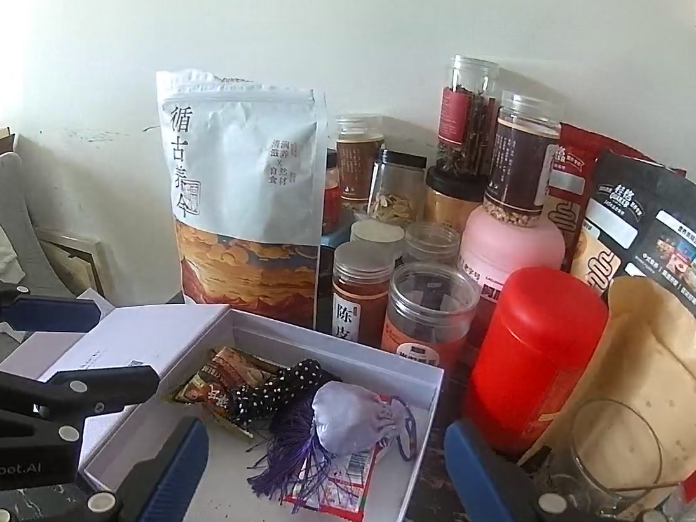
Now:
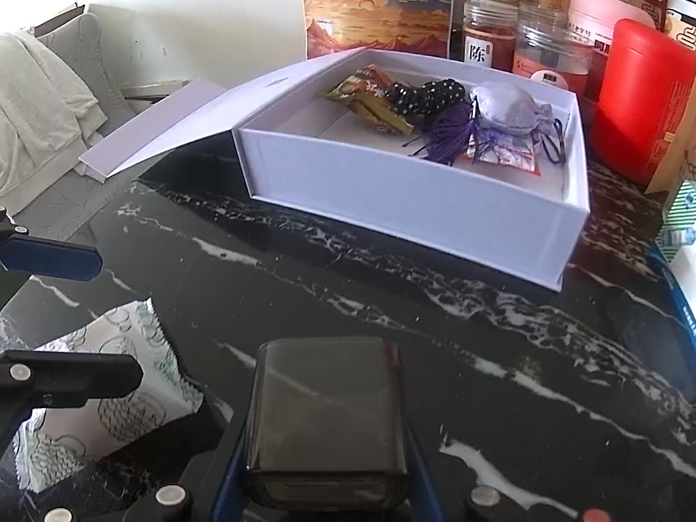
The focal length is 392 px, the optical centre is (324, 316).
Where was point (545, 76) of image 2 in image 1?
[412, 349]
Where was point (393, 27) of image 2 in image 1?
[255, 287]
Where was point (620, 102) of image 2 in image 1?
[492, 383]
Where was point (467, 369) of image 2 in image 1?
out of view
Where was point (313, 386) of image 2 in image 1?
out of view
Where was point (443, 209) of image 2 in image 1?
out of view
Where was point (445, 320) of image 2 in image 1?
out of view
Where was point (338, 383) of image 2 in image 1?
out of view
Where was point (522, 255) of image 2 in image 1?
out of view
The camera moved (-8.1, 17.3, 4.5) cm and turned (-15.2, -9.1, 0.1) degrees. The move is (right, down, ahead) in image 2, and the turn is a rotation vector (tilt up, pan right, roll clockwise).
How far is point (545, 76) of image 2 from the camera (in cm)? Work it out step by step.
Same point in image 1: (412, 349)
Lens distortion: too large to triangulate
Depth ≈ 28.3 cm
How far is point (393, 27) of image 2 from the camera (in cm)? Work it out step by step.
Same point in image 1: (255, 287)
Lens distortion: too large to triangulate
Depth ≈ 32.2 cm
